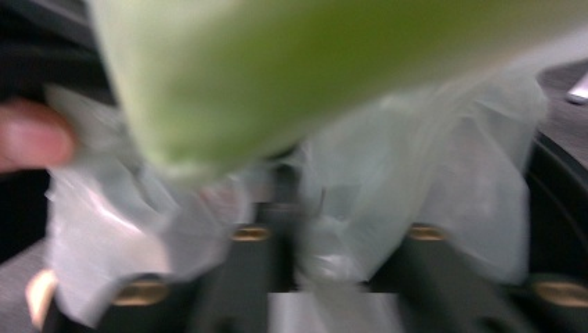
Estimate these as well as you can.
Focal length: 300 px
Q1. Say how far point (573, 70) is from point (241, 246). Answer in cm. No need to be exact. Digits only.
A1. 197

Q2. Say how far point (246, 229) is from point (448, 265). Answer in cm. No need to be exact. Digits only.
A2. 5

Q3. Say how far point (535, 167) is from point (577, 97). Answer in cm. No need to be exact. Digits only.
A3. 163

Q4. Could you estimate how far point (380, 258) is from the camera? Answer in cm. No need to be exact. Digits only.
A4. 8

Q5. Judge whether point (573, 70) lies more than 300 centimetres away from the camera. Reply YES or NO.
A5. NO.

